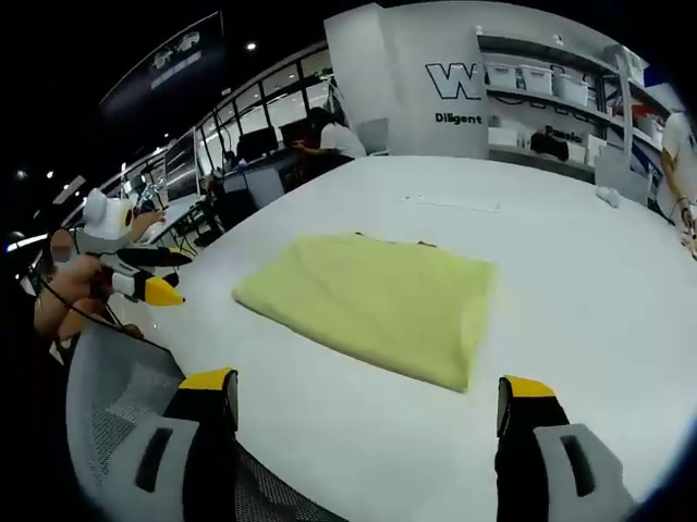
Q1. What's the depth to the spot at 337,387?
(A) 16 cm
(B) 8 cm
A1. A

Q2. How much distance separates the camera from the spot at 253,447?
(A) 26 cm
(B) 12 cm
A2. B

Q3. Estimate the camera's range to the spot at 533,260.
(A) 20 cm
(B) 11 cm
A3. A

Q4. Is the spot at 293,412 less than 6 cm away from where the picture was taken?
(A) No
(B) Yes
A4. A

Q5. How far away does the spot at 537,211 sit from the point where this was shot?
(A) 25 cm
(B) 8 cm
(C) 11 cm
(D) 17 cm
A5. A

